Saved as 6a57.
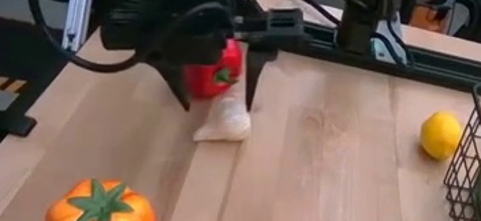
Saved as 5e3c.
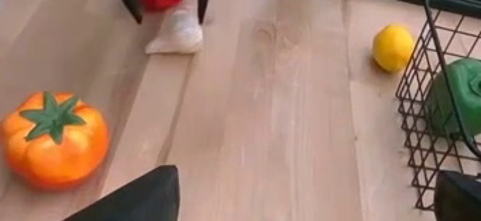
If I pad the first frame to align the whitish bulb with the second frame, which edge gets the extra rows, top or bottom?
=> bottom
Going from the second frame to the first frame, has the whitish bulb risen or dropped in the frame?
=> dropped
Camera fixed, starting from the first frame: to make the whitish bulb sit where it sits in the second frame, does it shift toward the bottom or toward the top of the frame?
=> toward the top
